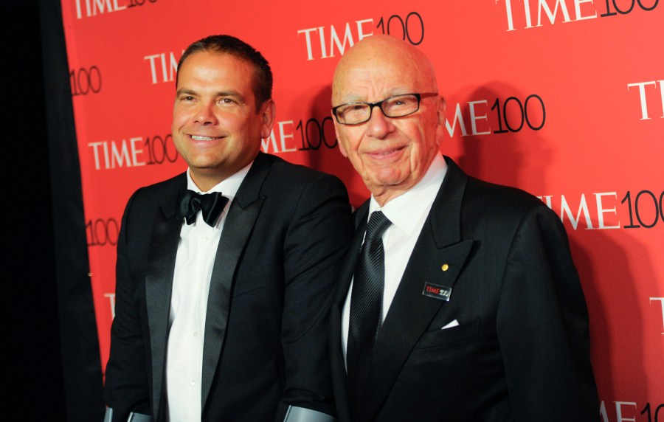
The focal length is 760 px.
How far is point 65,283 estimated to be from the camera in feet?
10.6

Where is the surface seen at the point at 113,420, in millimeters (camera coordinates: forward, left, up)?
(2332, 669, -640)

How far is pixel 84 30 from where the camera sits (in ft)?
10.3

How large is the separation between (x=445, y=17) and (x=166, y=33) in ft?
3.78

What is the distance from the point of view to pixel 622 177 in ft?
7.00

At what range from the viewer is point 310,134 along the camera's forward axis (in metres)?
2.69

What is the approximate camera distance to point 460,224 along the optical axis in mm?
1747

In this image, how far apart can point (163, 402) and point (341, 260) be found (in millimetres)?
641

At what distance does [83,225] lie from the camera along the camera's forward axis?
10.6ft

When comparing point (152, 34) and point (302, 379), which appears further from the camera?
point (152, 34)

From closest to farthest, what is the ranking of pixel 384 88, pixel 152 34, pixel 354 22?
pixel 384 88 → pixel 354 22 → pixel 152 34

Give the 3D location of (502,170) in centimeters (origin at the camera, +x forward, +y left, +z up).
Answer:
(232, -52, 12)

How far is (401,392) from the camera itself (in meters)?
1.71

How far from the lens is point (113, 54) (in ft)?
10.1

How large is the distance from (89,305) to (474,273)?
207 centimetres

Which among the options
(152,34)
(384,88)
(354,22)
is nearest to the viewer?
(384,88)

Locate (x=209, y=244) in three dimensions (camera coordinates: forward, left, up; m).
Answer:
(2.17, 0.35, -0.10)

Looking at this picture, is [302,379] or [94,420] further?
[94,420]

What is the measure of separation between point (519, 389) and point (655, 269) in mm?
709

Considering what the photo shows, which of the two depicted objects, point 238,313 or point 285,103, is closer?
point 238,313

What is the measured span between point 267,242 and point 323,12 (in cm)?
91

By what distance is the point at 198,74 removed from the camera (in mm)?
2168

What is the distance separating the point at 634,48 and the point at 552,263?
2.60 feet
